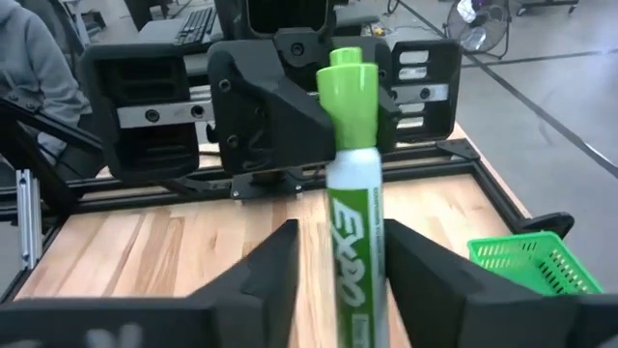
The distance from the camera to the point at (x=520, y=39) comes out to 3.28m.
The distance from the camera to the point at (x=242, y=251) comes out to 0.47m.
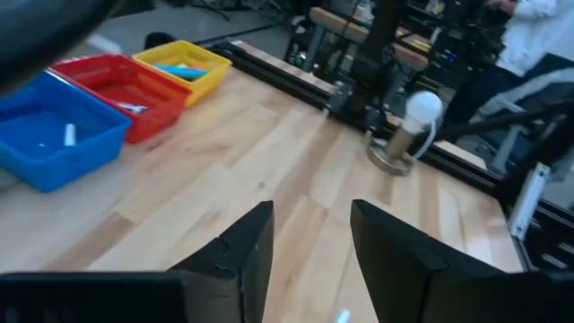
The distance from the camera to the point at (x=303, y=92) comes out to 0.68m.
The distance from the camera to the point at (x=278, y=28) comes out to 4.33m.
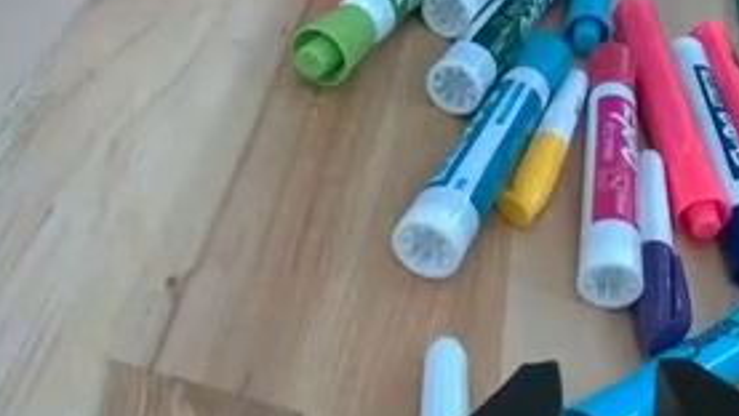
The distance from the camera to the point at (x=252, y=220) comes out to 0.22m.
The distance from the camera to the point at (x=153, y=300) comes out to 0.20m.
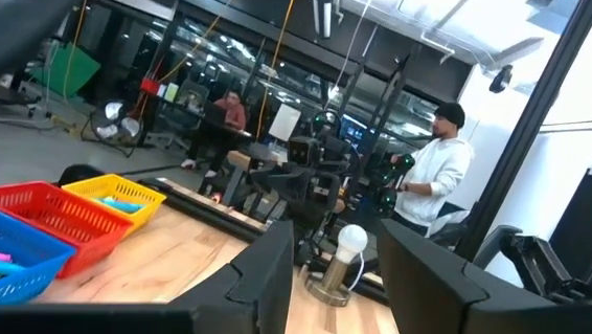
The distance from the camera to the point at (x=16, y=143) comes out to 3.00m.
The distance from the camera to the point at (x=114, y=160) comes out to 3.69m.
